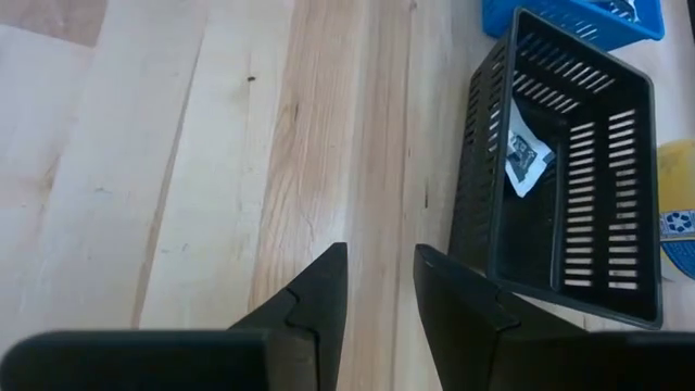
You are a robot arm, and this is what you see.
For a two-finger grasp, how wide is the black tray near [565, 175]? Roughly is fine. Answer: About 110 mm.
How far does the black tray near [565, 175] lie from the point of view of this shot? Roughly is fine. Answer: Looks like 245 mm.
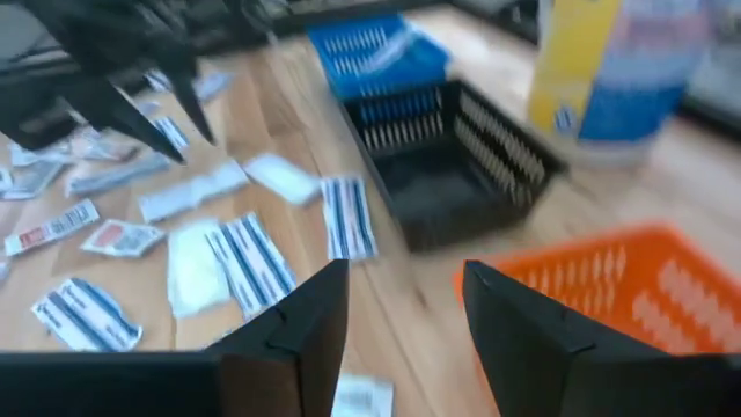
How far does the blue tray near [376, 52] lie from the point of view of this shot? Roughly is fine. Answer: Looks like 461 mm.
